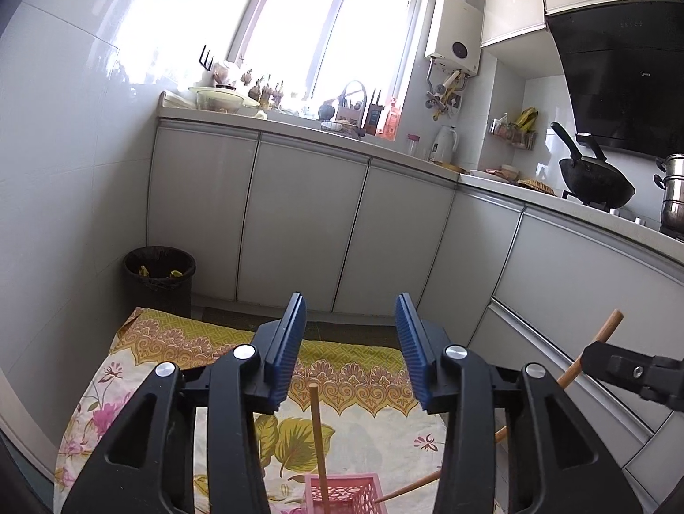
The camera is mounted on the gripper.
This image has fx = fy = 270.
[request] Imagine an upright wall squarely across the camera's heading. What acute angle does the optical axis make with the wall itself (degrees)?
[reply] Roughly 68°
